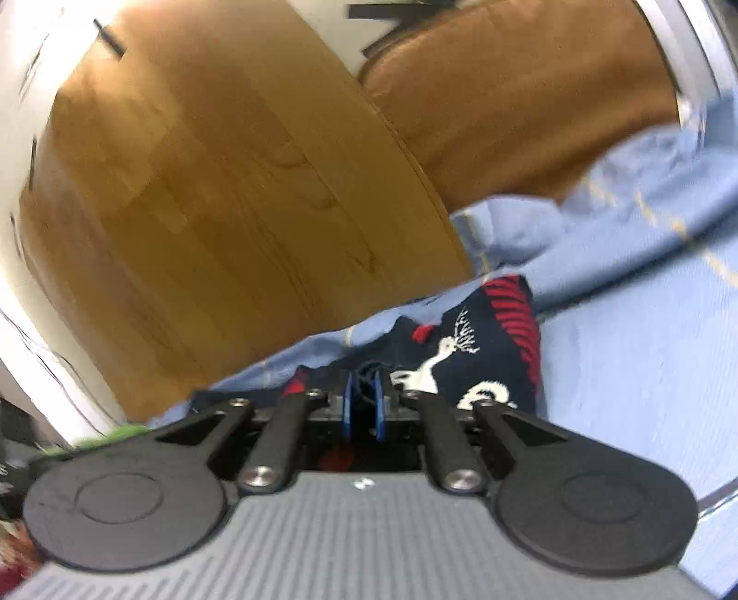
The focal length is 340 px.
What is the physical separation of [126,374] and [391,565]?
606 millimetres

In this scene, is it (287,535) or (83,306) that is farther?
(83,306)

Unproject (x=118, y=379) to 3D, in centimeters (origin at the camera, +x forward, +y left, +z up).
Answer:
(48.4, 45.6, -12.0)

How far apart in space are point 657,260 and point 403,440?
220 mm

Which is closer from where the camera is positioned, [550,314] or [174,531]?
[174,531]

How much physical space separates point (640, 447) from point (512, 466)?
0.10 metres

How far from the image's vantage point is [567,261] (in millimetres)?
218

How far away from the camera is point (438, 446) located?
0.235ft

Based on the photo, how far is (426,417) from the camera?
8.6 centimetres

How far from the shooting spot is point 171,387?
1.471 feet

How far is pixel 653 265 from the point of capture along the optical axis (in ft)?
0.59

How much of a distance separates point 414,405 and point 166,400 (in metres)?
0.51

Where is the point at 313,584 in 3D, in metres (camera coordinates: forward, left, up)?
(0.038, 0.009, -0.039)

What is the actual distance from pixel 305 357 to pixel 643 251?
329mm

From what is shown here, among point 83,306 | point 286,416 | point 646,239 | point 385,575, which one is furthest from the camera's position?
point 83,306

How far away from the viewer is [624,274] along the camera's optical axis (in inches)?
7.44

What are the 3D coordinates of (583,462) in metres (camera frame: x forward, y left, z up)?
(0.061, -0.047, -0.033)

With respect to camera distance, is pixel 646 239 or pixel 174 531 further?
pixel 646 239

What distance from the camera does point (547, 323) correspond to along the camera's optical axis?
227 mm

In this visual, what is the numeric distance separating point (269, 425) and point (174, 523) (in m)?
0.04

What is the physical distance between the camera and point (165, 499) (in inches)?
1.95

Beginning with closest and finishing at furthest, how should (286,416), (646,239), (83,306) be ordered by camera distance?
1. (286,416)
2. (646,239)
3. (83,306)

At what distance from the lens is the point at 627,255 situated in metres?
0.18
